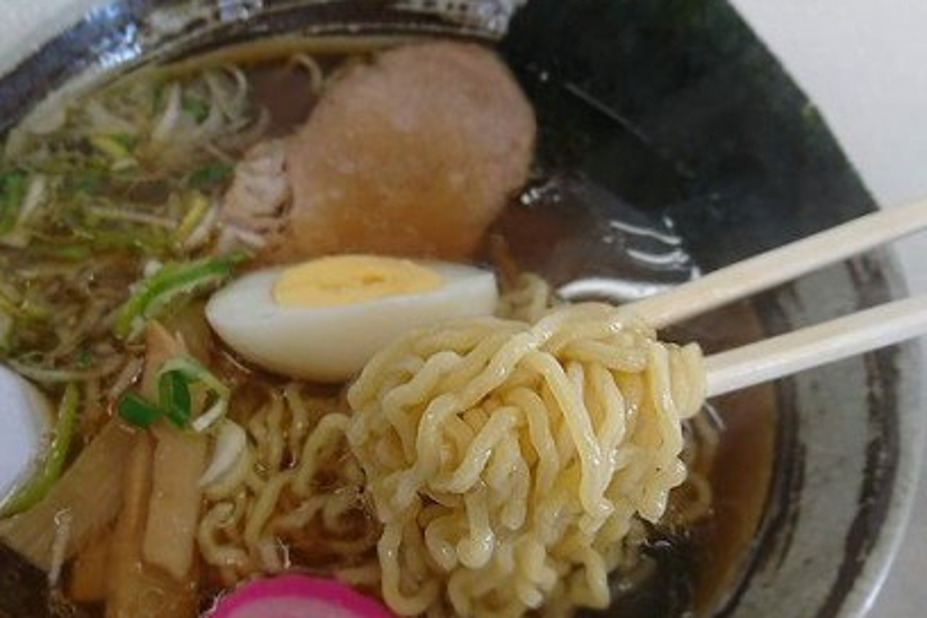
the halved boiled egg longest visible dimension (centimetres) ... 5.6
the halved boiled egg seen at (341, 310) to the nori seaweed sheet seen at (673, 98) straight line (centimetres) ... 9.4
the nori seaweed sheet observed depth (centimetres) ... 36.4
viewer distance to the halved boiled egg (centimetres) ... 32.7
